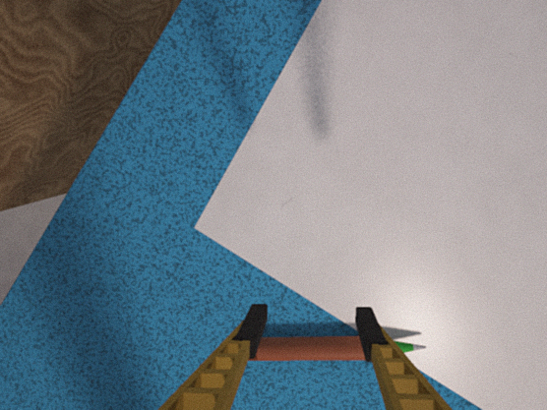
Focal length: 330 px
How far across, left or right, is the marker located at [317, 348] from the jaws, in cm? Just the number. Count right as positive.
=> 0.3
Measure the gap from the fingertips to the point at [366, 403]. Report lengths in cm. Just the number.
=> 17.0
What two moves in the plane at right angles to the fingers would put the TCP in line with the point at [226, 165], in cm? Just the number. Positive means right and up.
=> (-6.3, 7.0)
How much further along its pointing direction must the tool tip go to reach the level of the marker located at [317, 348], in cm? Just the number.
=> 9.2
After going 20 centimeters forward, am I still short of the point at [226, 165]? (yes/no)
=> no
